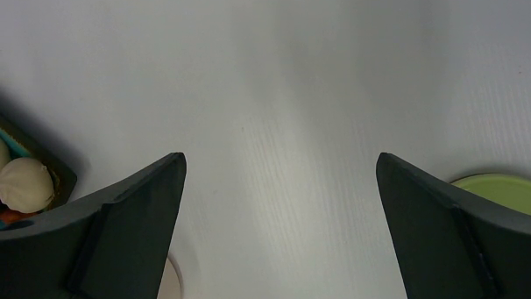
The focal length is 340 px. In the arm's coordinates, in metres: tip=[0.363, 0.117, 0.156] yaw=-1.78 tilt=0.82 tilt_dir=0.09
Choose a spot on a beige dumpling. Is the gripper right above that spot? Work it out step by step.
Beige dumpling: pixel (26, 182)
Going straight down, the gripper lands at: (334, 123)
Offset right in the picture ≈ -0.301 m
Offset up in the picture ≈ -0.063 m
Picture right, in the arm's axes = (cos(yaw), sin(yaw)) = (cos(-1.78), sin(-1.78)) = (-0.208, -0.978)
Picture up, in the arm's axes = (-sin(yaw), cos(yaw)) = (0.978, -0.208)
Move = offset right · picture right + offset up · picture up = -0.301 · (-0.208, -0.978) + (-0.063) · (0.978, -0.208) = (0.001, 0.307) m
New position = tip + move = (0.363, 0.117) + (0.001, 0.307) = (0.364, 0.424) m
Distance to move = √(0.001² + 0.307²) = 0.307 m
Lined up (within 0.02 m)? 0.307 ≥ 0.02, so no
